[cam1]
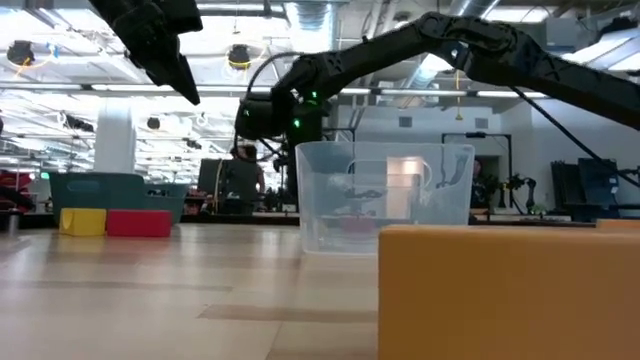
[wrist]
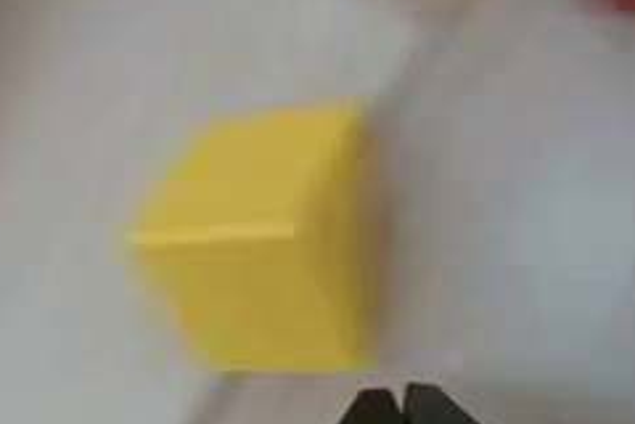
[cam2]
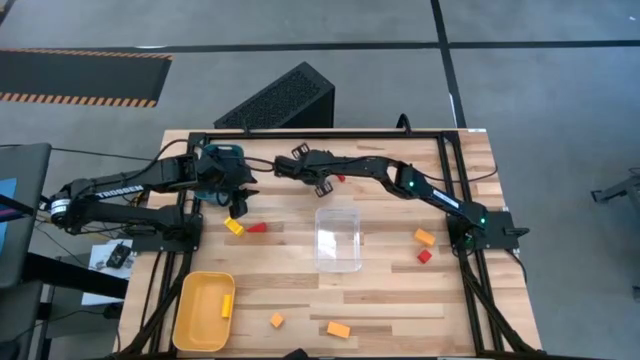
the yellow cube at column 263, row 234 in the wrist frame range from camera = 0.121 meters
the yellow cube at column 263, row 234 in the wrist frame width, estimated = 0.038 meters
